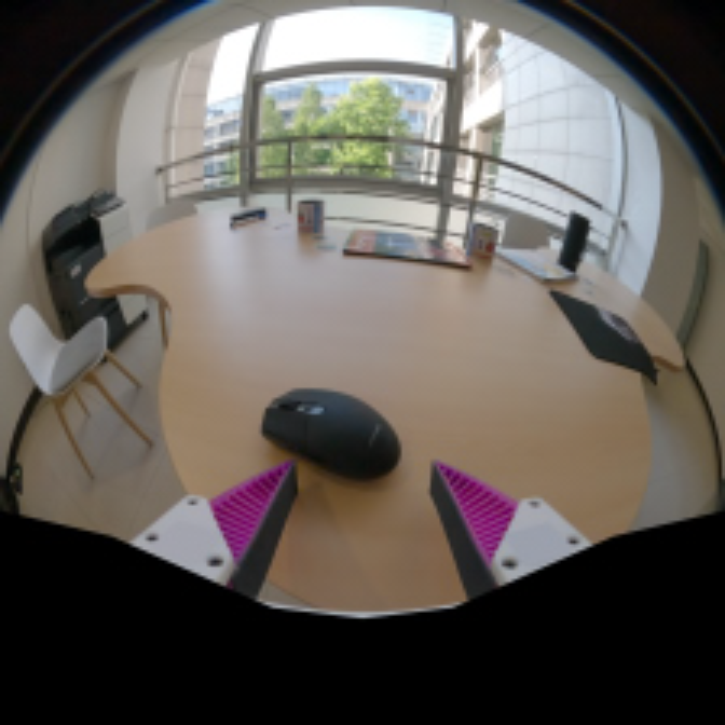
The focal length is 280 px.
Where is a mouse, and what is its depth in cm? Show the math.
Location: (338, 432)
Edge pixels: (318, 464), (351, 397)
Size in pixels = √((351 - 318)² + (464 - 397)²) = 75 px
Physical size ≈ 5.6 cm
Distance from the camera = focal length · physical size / size in pixels = 280 · 5.6 / 75 = 20.9 cm
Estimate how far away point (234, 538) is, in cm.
7.9
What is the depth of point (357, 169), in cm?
163.4
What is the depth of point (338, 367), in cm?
29.2
